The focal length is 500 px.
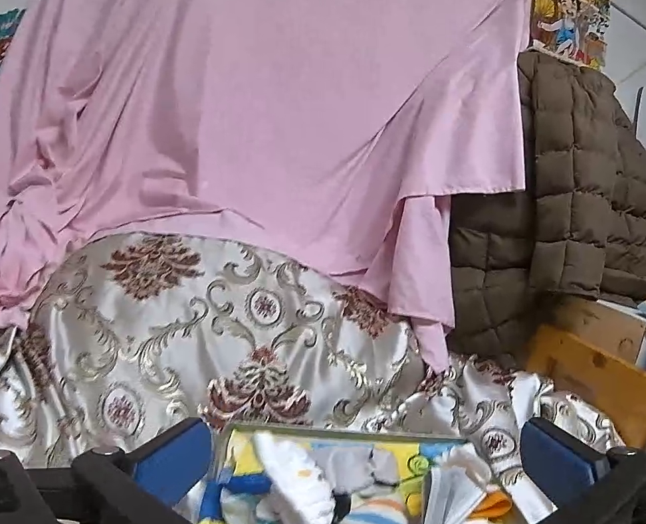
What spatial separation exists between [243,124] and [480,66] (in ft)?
1.799

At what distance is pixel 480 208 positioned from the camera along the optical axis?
3.165 feet

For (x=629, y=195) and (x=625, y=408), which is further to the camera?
(x=629, y=195)

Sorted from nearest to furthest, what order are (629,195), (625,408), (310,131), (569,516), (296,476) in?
(569,516) < (296,476) < (625,408) < (629,195) < (310,131)

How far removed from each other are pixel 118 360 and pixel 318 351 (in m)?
0.302

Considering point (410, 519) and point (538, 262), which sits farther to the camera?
point (538, 262)

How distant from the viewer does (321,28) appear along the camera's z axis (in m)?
1.146

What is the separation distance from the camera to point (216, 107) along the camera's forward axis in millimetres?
1081

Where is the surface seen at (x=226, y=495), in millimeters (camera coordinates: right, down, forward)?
(-102, 234, 459)

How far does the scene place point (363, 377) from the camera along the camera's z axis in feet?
2.527

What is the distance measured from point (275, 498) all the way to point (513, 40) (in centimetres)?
106.2

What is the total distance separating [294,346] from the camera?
2.468 ft

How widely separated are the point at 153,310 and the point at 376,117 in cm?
75.8

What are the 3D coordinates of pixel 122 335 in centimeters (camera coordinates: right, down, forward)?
(-28.5, 9.8, 65.8)

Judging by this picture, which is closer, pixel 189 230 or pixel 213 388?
pixel 213 388

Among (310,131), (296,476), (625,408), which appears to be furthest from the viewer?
(310,131)

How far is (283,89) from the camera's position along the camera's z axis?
1139mm

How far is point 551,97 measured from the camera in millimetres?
893

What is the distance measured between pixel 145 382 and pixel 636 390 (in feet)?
2.394

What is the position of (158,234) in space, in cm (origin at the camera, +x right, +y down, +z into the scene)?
(-29.8, -5.3, 86.6)

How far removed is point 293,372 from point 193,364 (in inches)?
5.99

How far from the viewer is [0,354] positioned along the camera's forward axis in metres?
0.529

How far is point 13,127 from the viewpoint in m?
0.966
